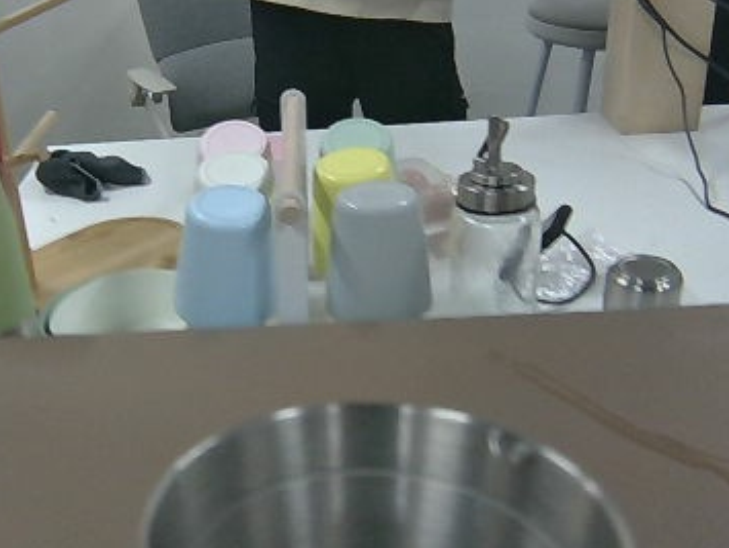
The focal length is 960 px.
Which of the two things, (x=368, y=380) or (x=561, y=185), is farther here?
(x=561, y=185)

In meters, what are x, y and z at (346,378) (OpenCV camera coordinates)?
(-0.011, 0.059, 0.536)

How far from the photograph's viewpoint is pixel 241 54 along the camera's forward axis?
2.147m

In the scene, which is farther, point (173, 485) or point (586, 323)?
point (586, 323)

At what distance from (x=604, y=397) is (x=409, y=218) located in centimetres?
17.2

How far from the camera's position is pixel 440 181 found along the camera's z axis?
2.978 ft

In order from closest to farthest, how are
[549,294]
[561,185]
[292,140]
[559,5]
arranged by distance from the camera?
[292,140] → [549,294] → [561,185] → [559,5]

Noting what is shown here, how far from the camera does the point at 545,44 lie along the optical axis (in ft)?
6.737

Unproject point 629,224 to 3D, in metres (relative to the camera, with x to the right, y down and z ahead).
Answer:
(0.256, -0.048, 0.957)

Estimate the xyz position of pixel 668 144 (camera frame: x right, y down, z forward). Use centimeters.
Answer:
(35.2, -15.1, 114.8)

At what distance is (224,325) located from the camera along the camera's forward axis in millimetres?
631

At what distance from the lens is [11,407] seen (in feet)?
1.687

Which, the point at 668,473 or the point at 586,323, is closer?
the point at 668,473

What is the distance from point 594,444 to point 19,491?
11.14 inches

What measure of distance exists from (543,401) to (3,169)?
485 mm

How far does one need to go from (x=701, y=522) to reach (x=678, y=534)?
0.58 inches

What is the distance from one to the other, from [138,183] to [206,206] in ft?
1.650

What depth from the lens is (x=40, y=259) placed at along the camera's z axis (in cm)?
88.9

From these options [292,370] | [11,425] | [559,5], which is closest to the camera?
[11,425]

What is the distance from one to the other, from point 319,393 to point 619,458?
0.514 feet

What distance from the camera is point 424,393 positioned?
1.716 feet

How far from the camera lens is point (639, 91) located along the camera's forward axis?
1.161m

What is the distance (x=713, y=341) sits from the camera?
56.4cm
